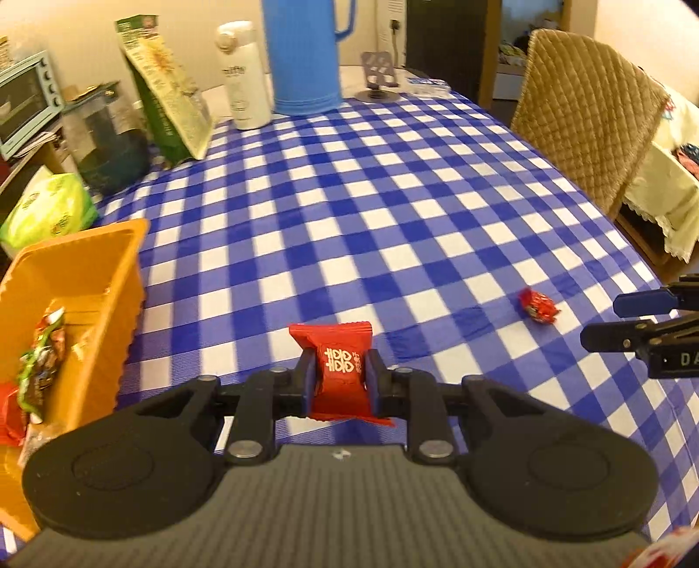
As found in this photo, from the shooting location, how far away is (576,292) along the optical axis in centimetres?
24.6

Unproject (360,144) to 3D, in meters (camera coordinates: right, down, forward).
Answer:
(0.026, -0.181, 0.423)

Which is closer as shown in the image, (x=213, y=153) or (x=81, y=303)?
(x=81, y=303)

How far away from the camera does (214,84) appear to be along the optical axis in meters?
1.010

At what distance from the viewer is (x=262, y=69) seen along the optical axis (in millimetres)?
430

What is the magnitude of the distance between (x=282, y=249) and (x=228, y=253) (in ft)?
0.174

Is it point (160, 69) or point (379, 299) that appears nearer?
point (379, 299)

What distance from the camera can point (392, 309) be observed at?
0.811ft

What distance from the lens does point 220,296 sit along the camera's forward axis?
0.865 ft

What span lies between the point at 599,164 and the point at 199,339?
0.903m

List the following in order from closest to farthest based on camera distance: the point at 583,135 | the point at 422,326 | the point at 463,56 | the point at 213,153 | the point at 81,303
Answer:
the point at 422,326 → the point at 81,303 → the point at 213,153 → the point at 583,135 → the point at 463,56

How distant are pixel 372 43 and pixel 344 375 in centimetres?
131.1

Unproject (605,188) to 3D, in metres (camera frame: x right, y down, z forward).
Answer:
(0.661, -0.222, 0.597)

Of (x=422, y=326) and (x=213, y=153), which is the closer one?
(x=422, y=326)

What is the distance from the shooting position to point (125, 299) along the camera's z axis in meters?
0.220

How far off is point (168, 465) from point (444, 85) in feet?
2.235

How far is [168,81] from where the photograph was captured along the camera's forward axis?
0.382 metres

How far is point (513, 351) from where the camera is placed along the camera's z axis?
21.7 centimetres

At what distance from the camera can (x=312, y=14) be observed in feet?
1.283

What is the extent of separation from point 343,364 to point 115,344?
183mm

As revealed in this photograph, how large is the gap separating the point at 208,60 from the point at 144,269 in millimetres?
1055

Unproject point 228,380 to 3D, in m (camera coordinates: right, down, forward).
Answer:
(-0.080, 0.074, 0.215)

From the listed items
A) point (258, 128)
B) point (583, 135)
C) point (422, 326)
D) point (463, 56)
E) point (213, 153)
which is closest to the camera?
point (422, 326)
